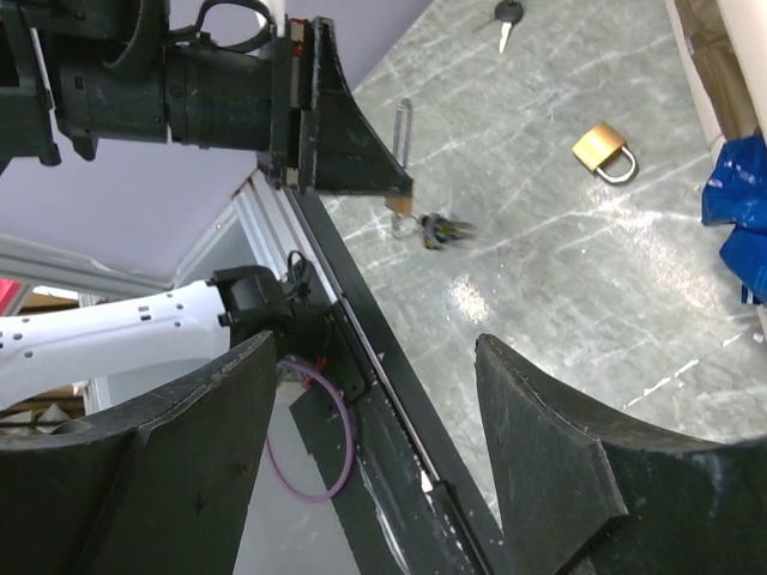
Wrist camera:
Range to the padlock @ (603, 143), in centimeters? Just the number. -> 41.8
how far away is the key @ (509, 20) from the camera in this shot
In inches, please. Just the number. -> 20.1
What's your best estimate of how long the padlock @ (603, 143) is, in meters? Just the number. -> 0.057
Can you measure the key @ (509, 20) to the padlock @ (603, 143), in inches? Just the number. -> 7.7
